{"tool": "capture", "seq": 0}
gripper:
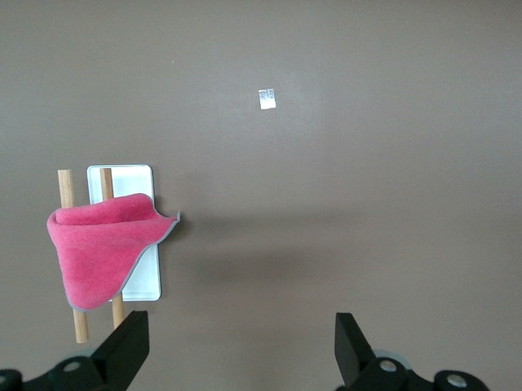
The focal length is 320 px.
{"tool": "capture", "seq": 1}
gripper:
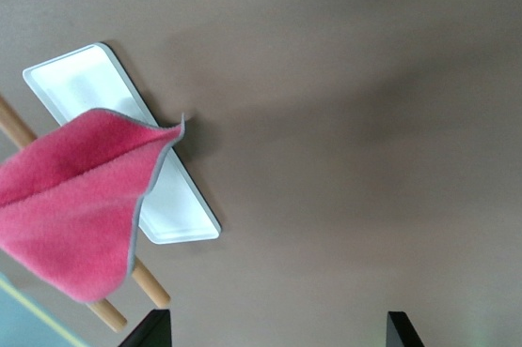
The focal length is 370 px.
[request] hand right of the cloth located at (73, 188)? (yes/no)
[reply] Yes
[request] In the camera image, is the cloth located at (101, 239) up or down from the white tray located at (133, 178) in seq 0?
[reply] Down
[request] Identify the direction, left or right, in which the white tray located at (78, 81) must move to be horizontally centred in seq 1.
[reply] Right
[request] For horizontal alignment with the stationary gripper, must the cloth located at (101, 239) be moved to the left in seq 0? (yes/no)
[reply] No
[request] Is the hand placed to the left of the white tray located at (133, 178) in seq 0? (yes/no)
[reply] No
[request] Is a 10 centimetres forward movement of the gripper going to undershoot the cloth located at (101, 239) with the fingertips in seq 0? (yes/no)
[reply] Yes
